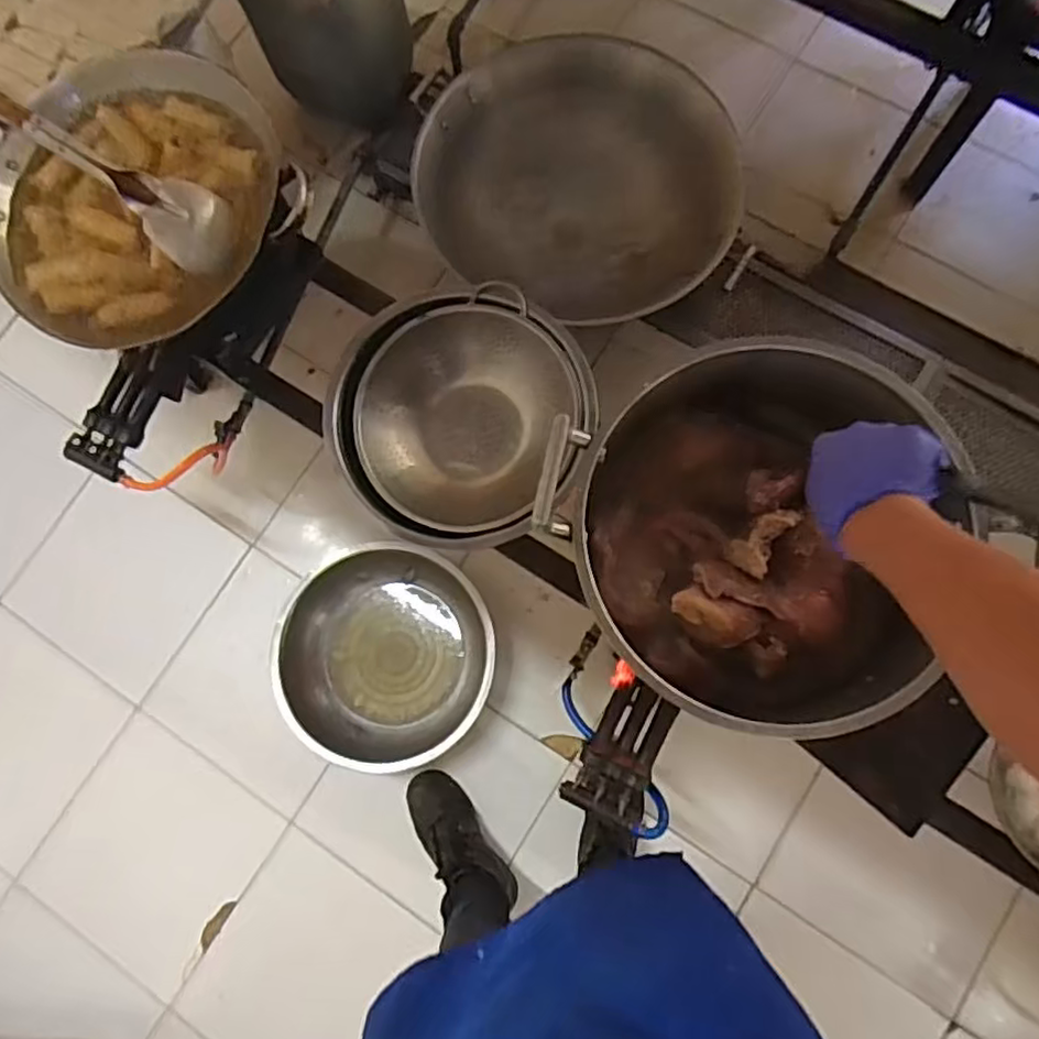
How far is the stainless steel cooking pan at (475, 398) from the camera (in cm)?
113.2
